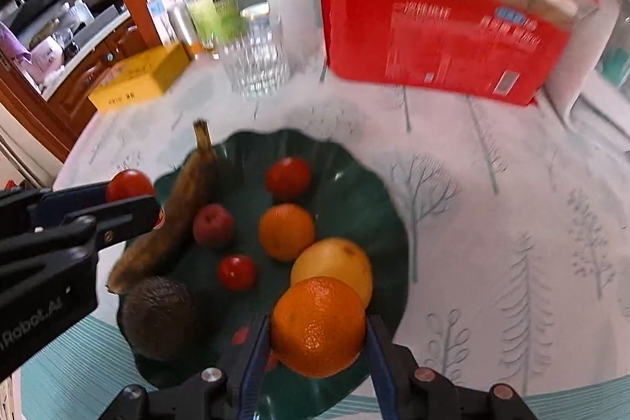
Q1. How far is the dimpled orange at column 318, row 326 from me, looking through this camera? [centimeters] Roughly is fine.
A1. 10 cm

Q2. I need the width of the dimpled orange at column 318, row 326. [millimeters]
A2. 40 mm

